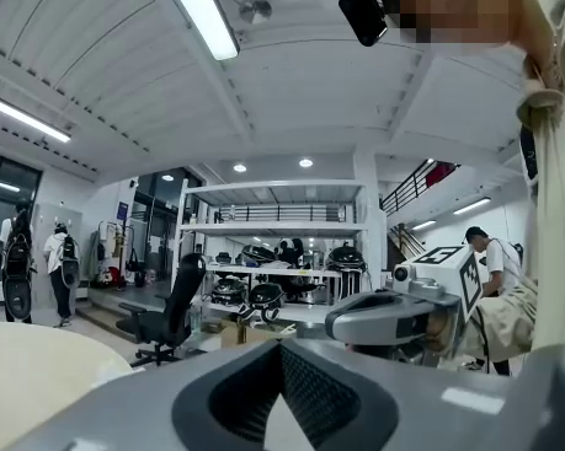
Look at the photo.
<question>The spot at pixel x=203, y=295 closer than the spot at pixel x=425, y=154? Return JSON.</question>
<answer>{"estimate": true}</answer>
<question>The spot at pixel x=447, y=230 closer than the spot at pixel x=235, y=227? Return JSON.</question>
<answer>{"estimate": false}</answer>
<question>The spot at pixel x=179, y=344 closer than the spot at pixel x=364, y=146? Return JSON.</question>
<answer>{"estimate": true}</answer>
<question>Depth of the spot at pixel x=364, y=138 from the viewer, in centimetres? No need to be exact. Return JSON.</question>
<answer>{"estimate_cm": 232}</answer>
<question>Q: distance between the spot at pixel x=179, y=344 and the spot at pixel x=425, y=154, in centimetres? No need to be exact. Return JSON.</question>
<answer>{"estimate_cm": 358}</answer>
